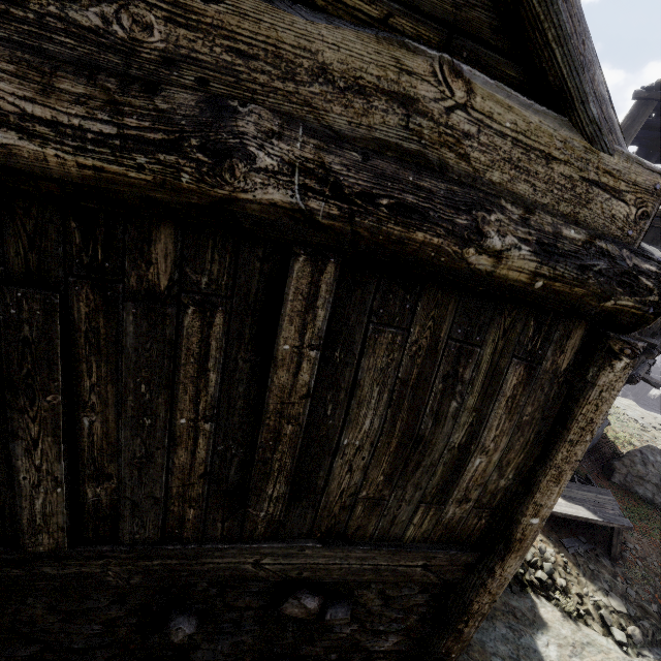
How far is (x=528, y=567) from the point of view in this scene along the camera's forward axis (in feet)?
20.0

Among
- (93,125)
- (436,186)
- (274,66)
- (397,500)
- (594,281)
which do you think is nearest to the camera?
(93,125)

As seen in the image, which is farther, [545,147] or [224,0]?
[545,147]

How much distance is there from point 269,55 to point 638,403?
41.5 meters

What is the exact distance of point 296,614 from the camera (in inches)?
100

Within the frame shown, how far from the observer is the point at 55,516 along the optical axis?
1.84 meters

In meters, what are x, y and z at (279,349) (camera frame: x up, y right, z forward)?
(-0.09, -0.25, 1.64)

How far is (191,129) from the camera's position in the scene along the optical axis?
1212mm

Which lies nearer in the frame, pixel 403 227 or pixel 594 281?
pixel 403 227

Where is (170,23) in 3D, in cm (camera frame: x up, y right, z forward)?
(109, -57, 118)

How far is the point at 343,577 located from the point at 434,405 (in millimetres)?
1660

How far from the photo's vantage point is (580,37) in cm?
141

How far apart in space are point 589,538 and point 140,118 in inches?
391

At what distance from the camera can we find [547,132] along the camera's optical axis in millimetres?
1553

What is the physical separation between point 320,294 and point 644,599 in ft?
29.4

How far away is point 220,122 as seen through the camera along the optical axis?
124 cm

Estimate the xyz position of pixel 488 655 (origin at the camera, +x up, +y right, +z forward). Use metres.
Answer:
(-4.59, 2.22, 4.67)

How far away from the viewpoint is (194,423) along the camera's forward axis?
5.97 ft

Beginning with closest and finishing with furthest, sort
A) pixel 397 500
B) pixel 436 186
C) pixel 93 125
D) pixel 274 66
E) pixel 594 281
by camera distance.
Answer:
pixel 93 125, pixel 274 66, pixel 436 186, pixel 594 281, pixel 397 500

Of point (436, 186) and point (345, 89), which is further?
point (436, 186)

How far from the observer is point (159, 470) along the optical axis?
74.9 inches

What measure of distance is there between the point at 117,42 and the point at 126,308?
0.98 m

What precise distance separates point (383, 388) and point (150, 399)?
125 cm
